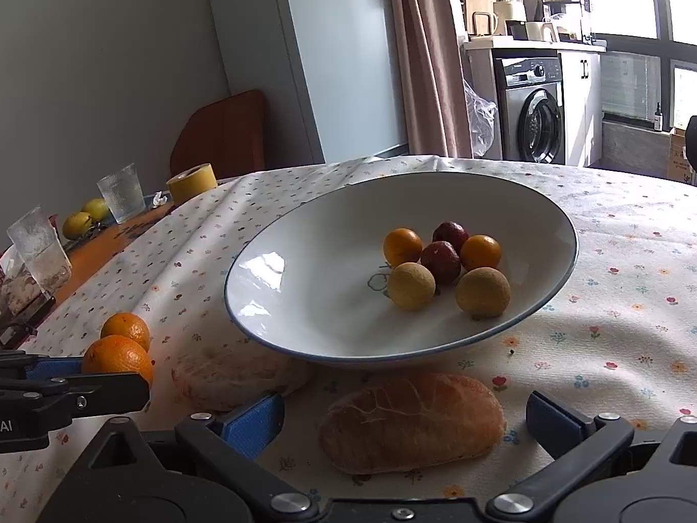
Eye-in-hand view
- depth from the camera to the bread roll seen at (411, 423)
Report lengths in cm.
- approx. 14.0 cm
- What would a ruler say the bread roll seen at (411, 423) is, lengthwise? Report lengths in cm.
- approx. 7.4 cm
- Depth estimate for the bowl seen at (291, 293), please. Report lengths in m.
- approx. 0.232 m
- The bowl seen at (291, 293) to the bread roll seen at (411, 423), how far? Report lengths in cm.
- approx. 12.9 cm
